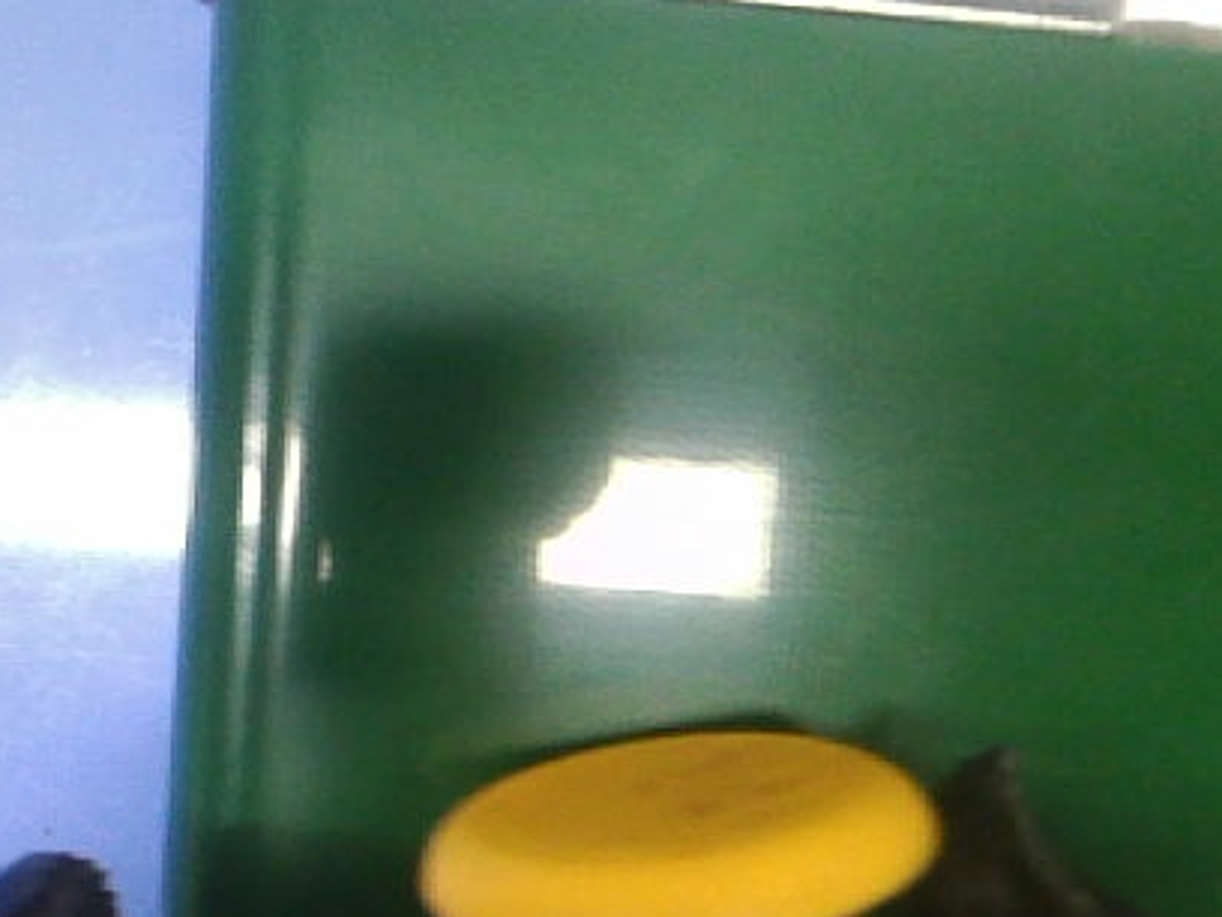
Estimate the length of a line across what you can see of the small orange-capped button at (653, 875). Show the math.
Actual size ≈ 4.0 cm
Edge pixels: (428, 901), (937, 844)
Size in pixels = √((937 − 428)² + (901 − 844)²) = 512 px
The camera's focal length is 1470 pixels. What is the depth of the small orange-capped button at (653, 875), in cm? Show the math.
Distance from the camera = focal length × actual size / size in pixels = 1470 × 4.0 / 512 = 11.5 cm
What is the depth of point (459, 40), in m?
0.129
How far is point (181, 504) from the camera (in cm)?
15.0
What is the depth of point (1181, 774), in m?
0.136
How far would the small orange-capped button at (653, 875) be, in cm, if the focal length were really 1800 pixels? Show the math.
Distance from the camera = focal length × actual size / size in pixels = 1800 × 4.0 / 512 = 14.1 cm
